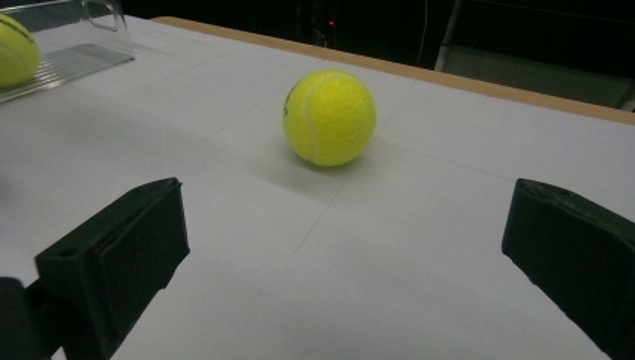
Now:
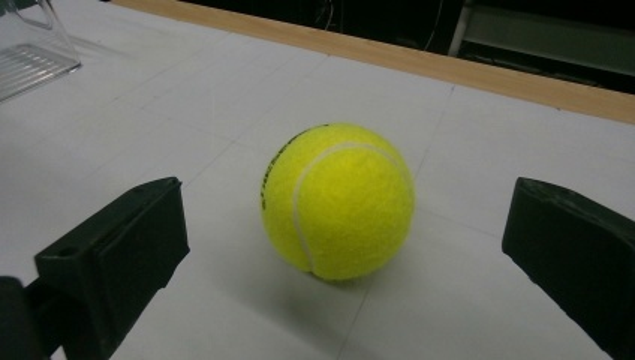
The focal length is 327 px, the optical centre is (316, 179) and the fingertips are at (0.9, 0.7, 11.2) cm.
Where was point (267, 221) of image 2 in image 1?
[287, 121]
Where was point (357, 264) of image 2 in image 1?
[340, 143]
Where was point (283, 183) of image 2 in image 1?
[299, 95]
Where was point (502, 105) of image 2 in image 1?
[448, 92]
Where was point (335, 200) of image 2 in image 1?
[329, 100]
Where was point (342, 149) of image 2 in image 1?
[333, 76]
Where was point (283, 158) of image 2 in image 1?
[299, 85]
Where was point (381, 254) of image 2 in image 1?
[354, 137]
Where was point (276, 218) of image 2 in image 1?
[294, 114]
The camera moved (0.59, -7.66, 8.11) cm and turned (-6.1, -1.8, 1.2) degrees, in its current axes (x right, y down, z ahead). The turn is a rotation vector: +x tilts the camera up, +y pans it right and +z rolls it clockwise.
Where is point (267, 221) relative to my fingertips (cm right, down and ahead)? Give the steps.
In image 1: (287, 121)
Lens distortion: small
With the camera's turn undone = (287, 121) rotated by (6.1, 1.8, -1.2) degrees = (295, 85)
Shift in y = 85 - 221 = -136 px
Pixels from centre = 85 - 179 = -94 px
Depth = (focal length * move down - pixels from centre * move ahead) / shift = (327 * (-7.66) - (-94) * 8.11) / (-136) = (-2504.82 - (-762.34)) / (-136) = -1742.48 / (-136) = 12.8 cm
Right of the camera = (x - centre x) * depth / focal length = (267 - 316) * 12.8 / 327 = -1.9 cm
Down from the camera = (y - centre y) * depth / focal length = (221 - 179) * 12.8 / 327 = 1.6 cm
Offset = (right, down, depth) - fingertips = (-1.9, 1.6, 12.8) - (0.9, 0.7, 11.2) = (-2.8, 0.9, 1.6) cm
Between the fingers? maybe
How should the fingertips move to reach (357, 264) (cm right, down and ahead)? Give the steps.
In image 1: (340, 143)
Lens distortion: small
With the camera's turn undone = (340, 143) rotated by (6.1, 1.8, -1.2) degrees = (350, 106)
Shift in y = 106 - 264 = -158 px
Pixels from centre = 106 - 179 = -73 px
Depth = (focal length * move down - pixels from centre * move ahead) / shift = (327 * (-7.66) - (-73) * 8.11) / (-158) = (-2504.82 - (-592.03)) / (-158) = -1912.79 / (-158) = 12.1 cm
Right of the camera = (x - centre x) * depth / focal length = (357 - 316) * 12.1 / 327 = 1.5 cm
Down from the camera = (y - centre y) * depth / focal length = (264 - 179) * 12.1 / 327 = 3.1 cm
Offset = (right, down, depth) - fingertips = (1.5, 3.1, 12.1) - (0.9, 0.7, 11.2) = (0.6, 2.4, 0.9) cm
Between the fingers? no
